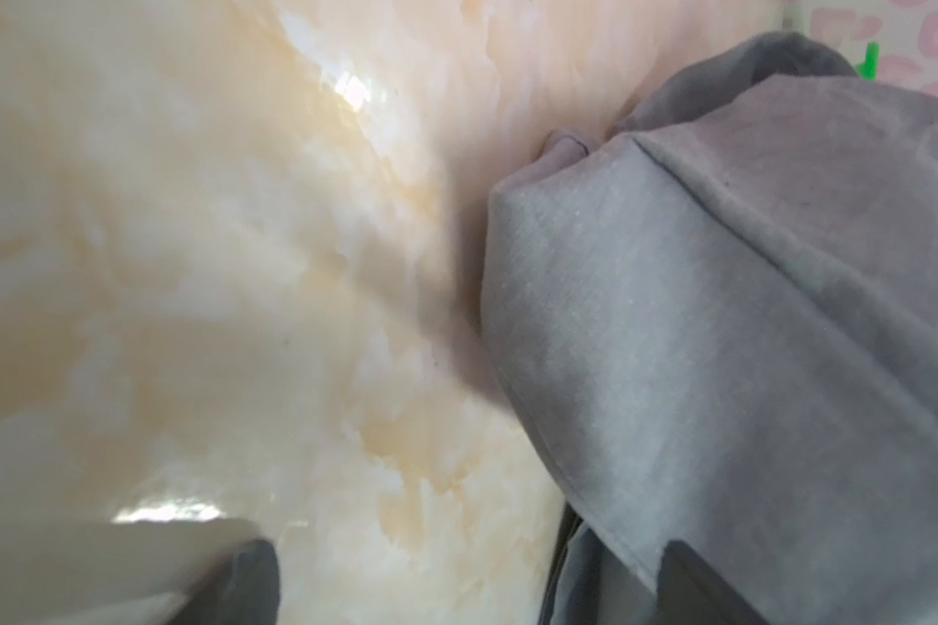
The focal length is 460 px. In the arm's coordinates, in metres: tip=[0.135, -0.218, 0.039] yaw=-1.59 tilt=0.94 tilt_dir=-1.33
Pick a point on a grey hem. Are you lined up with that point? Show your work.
Grey hem: at (820, 322)
Spot straight below the gripper: (347, 504)
Offset right in the picture: about 0.093 m
Offset up in the picture: about 0.038 m
Picture right, in the arm's axes = (cos(yaw), sin(yaw)) = (cos(-1.59), sin(-1.59)) = (-0.019, -1.000)
Picture up, in the arm's axes = (-sin(yaw), cos(yaw)) = (1.000, -0.019)
Move = offset right * picture right + offset up * picture up = 0.093 * (-0.019, -1.000) + 0.038 * (1.000, -0.019) = (0.036, -0.094) m
Target = tip + move = (0.135, -0.218) + (0.036, -0.094) = (0.171, -0.312) m
Distance to move = sqrt(0.036^2 + (-0.094)^2) = 0.101 m
Lined up (within 0.02 m)? 0.101 >= 0.02, so no
